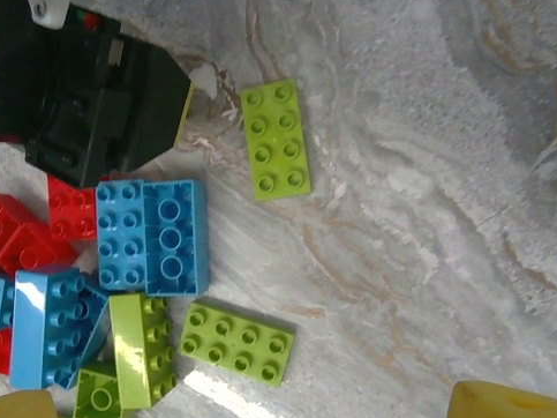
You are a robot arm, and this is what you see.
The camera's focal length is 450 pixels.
Question: How far is point x=386, y=80 from me, looking through this camera? Tell me briefly.
Answer: 10.1 inches or so.

Question: how far away is point x=228, y=297 from the camera in this shot
Tell me briefly.
Answer: Around 10.4 inches.

Question: For this image, determine the depth of point x=362, y=222. Tell me briefly.
Answer: Maybe 10.0 inches.

Question: From this vantage point, how far off is point x=506, y=36? Tell me briefly.
Answer: Point x=506, y=36 sits about 9.7 inches away.

Question: What is the direct line distance between point x=506, y=36 and point x=209, y=143? Tell me briefly.
Answer: 6.7 inches or so.

Question: What's the distance to point x=504, y=36 from the camera position? Tell me briefly.
Answer: Roughly 9.7 inches.

Question: Report the depth value at point x=209, y=143. Tell me briefly.
Answer: Maybe 10.6 inches.

Question: Please report the distance between the lens and point x=180, y=413. Tell me briefly.
Answer: 10.5 inches.

